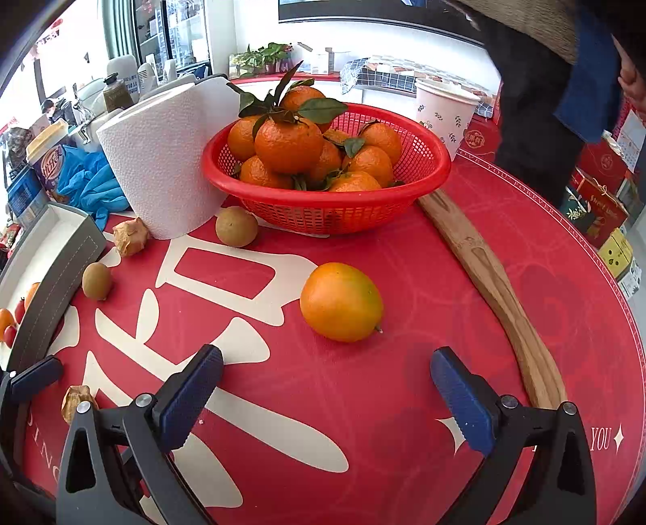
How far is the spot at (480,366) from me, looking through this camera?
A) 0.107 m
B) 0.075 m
A
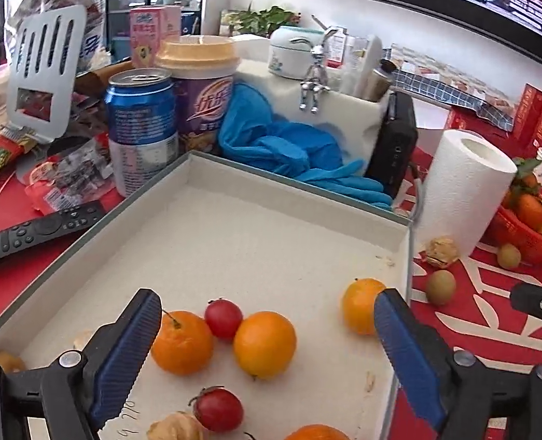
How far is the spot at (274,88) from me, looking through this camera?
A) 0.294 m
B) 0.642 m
A
